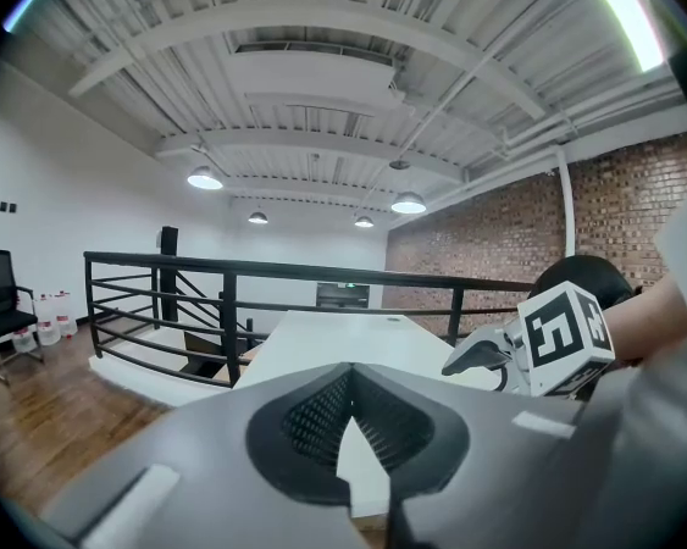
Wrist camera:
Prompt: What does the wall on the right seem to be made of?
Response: Brownish-red bricks

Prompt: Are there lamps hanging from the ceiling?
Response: Yes, several lamps hang from the ceiling.

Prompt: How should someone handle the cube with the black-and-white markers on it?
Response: Hold it without covering or scratching the printed markers, so they stay readable.

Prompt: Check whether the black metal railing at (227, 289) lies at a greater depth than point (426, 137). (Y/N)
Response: N

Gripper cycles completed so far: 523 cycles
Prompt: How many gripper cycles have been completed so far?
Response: So far, 523 gripper cycles have been completed.

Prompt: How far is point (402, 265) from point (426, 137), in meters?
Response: 3.56 m

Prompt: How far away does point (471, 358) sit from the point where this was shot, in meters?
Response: 0.21 m

